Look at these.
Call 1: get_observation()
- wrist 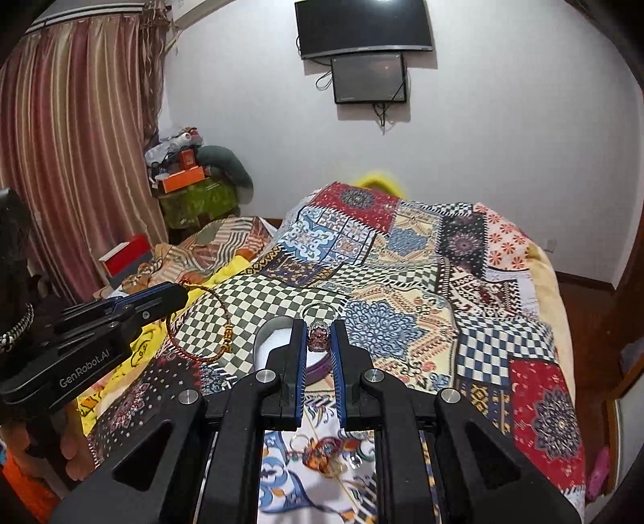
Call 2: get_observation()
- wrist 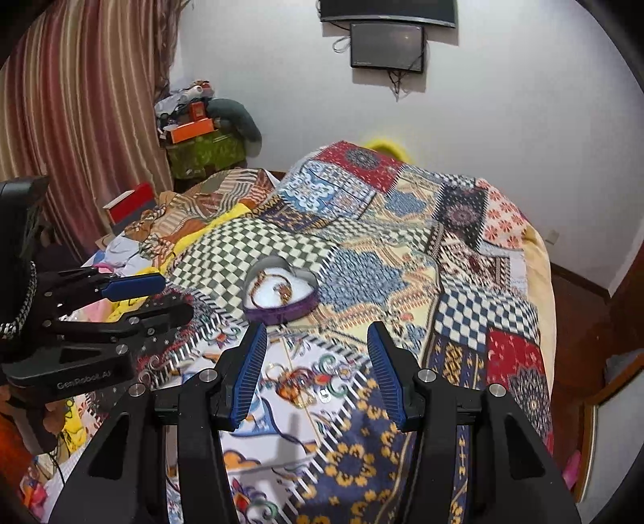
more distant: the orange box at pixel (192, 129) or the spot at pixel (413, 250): the orange box at pixel (192, 129)
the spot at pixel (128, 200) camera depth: 38 inches
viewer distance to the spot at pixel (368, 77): 42 inches
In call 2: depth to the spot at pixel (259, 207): 20 inches
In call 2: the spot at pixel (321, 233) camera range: 17 inches
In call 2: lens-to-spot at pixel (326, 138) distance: 57 inches
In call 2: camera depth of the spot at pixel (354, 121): 51 inches
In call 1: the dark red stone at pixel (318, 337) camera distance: 5 inches
